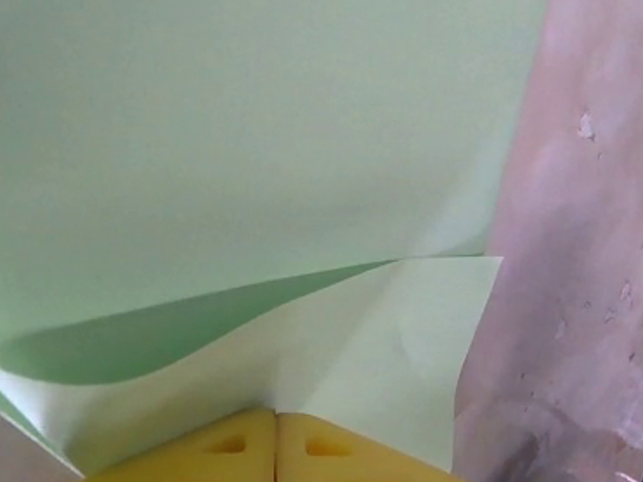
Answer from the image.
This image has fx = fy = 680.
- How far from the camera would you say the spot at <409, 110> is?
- It's 9.8 centimeters away.
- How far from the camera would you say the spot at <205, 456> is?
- It's 7.8 centimeters away.
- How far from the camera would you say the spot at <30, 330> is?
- It's 6.3 centimeters away.
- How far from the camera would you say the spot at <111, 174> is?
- It's 6.4 centimeters away.
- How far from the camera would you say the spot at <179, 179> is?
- It's 7.0 centimeters away.
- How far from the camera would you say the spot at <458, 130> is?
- It's 11.1 centimeters away.
